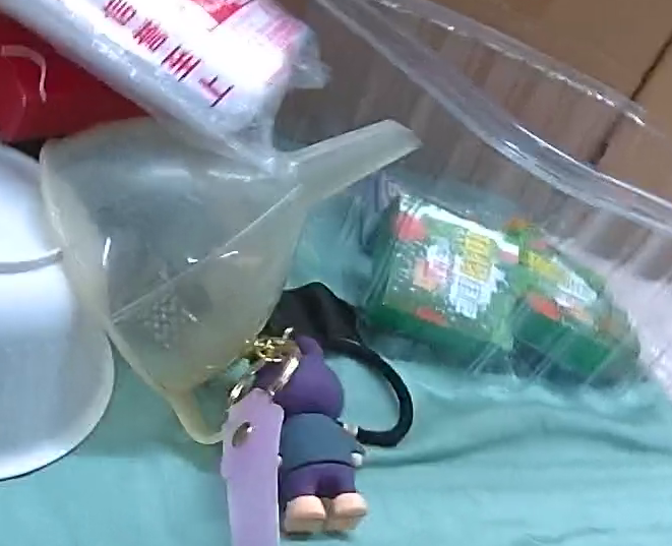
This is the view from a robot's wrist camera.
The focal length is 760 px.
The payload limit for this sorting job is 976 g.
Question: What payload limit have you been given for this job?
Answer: The payload limit for this job is 976 g.

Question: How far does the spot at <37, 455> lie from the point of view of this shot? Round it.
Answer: 19 centimetres.

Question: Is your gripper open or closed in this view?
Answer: Can't tell, no gripper is visible

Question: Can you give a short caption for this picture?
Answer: Assorted household items on teal cloth

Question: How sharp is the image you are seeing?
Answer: Somewhat soft and blurry

